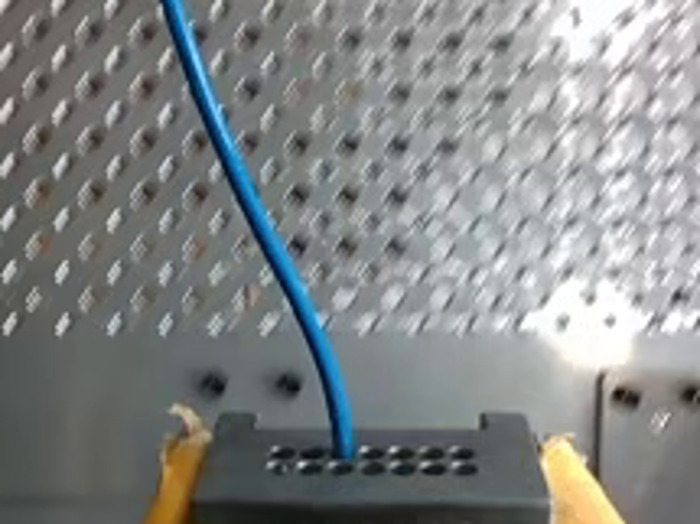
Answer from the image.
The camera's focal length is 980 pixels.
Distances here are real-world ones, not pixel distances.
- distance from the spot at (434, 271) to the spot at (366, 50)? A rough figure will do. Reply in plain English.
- Just about 4 inches.
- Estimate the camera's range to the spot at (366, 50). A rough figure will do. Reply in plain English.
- 16 inches from the camera.
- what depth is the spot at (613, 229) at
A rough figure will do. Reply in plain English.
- Roughly 16 inches from the viewpoint.
